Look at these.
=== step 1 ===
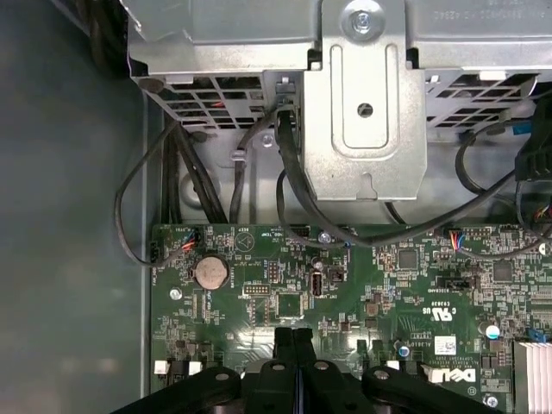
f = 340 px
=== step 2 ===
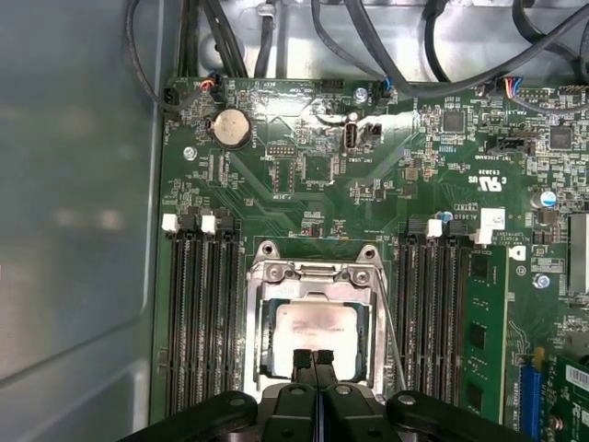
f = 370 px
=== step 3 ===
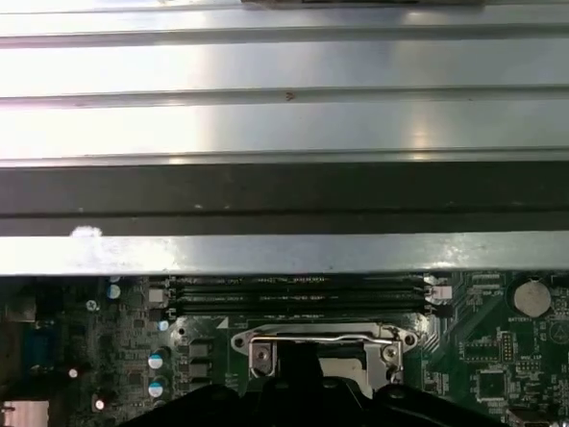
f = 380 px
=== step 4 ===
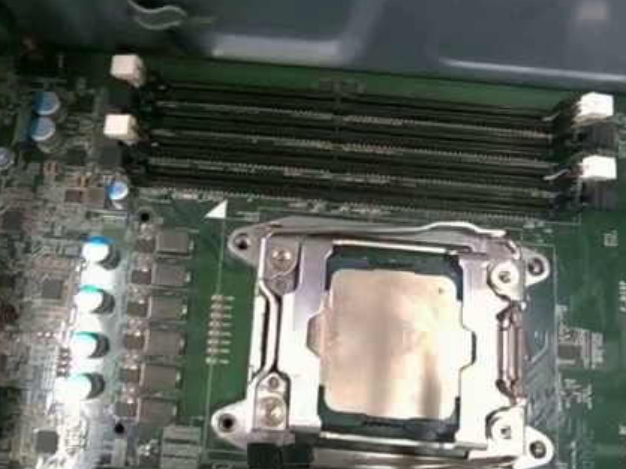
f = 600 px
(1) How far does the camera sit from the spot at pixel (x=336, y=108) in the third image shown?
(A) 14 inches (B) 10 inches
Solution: (B) 10 inches
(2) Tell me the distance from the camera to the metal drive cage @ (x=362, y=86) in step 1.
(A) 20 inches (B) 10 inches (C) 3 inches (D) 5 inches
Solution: (D) 5 inches
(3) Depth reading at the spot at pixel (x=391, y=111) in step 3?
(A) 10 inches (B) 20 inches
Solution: (A) 10 inches
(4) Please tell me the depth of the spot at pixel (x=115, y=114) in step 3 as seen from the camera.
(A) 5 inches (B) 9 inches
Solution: (B) 9 inches
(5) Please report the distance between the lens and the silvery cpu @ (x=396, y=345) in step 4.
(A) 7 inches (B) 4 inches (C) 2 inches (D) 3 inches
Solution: (A) 7 inches
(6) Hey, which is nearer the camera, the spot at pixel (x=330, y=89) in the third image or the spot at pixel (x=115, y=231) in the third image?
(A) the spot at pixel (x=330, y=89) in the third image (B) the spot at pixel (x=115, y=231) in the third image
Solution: (B) the spot at pixel (x=115, y=231) in the third image
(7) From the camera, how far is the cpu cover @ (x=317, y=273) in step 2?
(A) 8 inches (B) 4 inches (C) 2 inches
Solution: (A) 8 inches
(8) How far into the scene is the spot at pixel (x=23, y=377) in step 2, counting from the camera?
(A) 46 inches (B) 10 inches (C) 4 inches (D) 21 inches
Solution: (C) 4 inches
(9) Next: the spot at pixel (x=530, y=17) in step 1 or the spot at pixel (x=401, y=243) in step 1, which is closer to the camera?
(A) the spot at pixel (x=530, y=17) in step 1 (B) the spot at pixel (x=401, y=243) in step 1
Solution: (A) the spot at pixel (x=530, y=17) in step 1
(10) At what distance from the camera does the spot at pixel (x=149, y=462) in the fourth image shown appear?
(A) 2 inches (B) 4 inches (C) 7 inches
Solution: (C) 7 inches
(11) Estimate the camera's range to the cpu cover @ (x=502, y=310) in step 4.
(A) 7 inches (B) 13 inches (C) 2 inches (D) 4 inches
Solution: (A) 7 inches
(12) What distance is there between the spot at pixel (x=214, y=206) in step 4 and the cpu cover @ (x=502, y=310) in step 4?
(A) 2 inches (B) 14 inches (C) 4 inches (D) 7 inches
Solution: (C) 4 inches
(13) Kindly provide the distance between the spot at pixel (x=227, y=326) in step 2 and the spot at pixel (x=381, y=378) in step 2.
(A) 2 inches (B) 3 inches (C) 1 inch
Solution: (B) 3 inches
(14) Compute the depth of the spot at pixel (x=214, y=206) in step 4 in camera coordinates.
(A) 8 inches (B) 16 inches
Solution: (A) 8 inches
